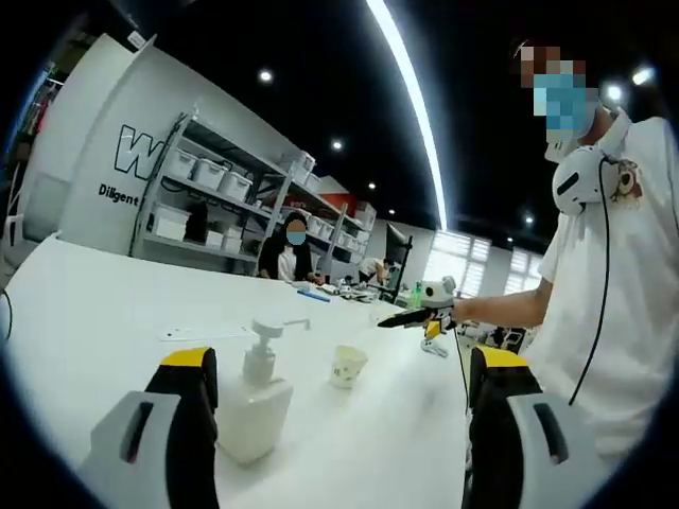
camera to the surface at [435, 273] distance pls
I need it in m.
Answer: About 5.866 m.
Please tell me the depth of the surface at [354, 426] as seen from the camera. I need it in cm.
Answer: About 31.2 cm.
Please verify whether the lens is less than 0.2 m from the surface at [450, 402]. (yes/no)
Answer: No.
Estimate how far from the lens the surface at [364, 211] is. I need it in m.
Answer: About 5.165 m.
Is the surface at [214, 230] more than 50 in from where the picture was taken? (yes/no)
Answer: Yes.
